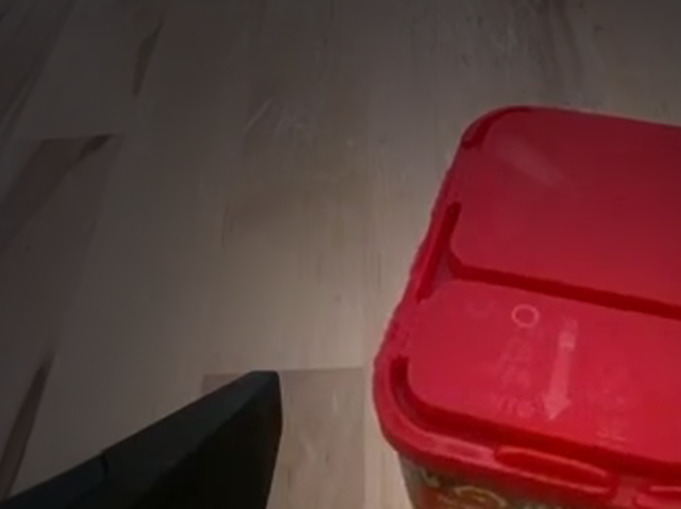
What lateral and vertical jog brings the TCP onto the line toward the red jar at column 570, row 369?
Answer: Approximately 7 mm right and 19 mm up.
